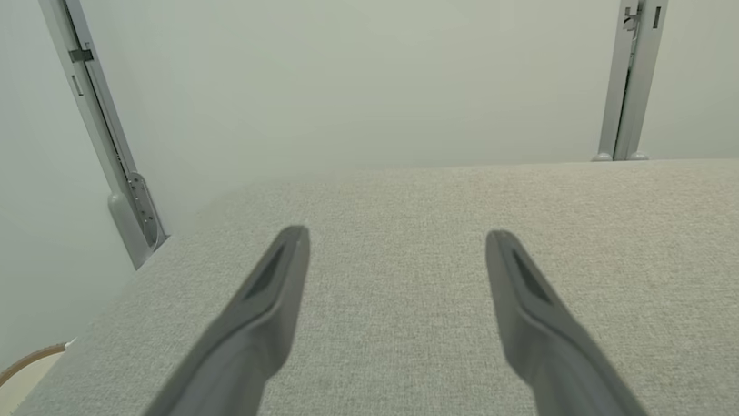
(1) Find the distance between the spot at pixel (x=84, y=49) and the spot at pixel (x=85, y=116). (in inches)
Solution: 5.7 inches
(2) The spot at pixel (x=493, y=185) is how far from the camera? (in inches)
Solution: 18.5 inches
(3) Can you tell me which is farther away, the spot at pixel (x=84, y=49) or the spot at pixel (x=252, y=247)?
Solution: The spot at pixel (x=84, y=49)
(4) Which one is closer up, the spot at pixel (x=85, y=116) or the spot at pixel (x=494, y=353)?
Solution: The spot at pixel (x=494, y=353)
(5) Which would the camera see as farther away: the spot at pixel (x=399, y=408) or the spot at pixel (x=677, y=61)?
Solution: The spot at pixel (x=677, y=61)
